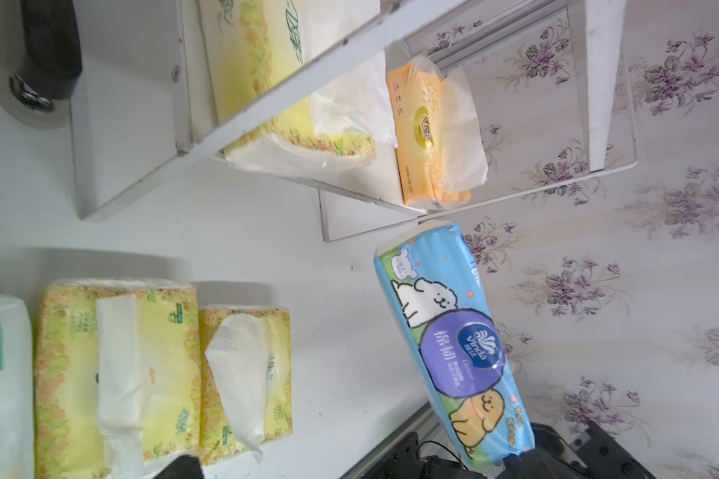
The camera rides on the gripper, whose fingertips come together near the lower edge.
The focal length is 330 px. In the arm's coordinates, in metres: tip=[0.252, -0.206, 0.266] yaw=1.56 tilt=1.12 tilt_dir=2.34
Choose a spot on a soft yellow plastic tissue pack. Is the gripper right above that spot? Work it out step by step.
Soft yellow plastic tissue pack: pixel (72, 465)
Where the gripper would land: (91, 409)
Offset right in the picture ≈ -0.006 m
Offset up in the picture ≈ -0.030 m
Picture right, in the arm's axes = (cos(yaw), sin(yaw)) = (cos(1.56), sin(1.56)) = (0.011, 1.000)
Picture up, in the arm's axes = (-sin(yaw), cos(yaw)) = (-1.000, 0.011)
Move = offset right × picture right + offset up × picture up = -0.006 × (0.011, 1.000) + (-0.030) × (-1.000, 0.011) = (0.030, -0.006) m
Target = tip + move = (0.252, -0.206) + (0.030, -0.006) = (0.282, -0.212) m
Distance to move = √(0.030² + (-0.006)²) = 0.031 m
Lined up (within 0.02 m)? 0.031 ≥ 0.02, so no
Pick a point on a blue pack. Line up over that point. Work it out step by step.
Blue pack: pixel (426, 267)
Where the gripper would land: (91, 409)
Offset right in the picture ≈ 0.095 m
Offset up in the picture ≈ 0.079 m
Picture right, in the arm's axes = (cos(yaw), sin(yaw)) = (cos(1.56), sin(1.56)) = (0.011, 1.000)
Picture up, in the arm's axes = (-sin(yaw), cos(yaw)) = (-1.000, 0.011)
Move = offset right × picture right + offset up × picture up = 0.095 × (0.011, 1.000) + 0.079 × (-1.000, 0.011) = (-0.078, 0.096) m
Target = tip + move = (0.252, -0.206) + (-0.078, 0.096) = (0.174, -0.110) m
Distance to move = √((-0.078)² + 0.096²) = 0.124 m
Already lined up (within 0.02 m)? 0.124 ≥ 0.02, so no
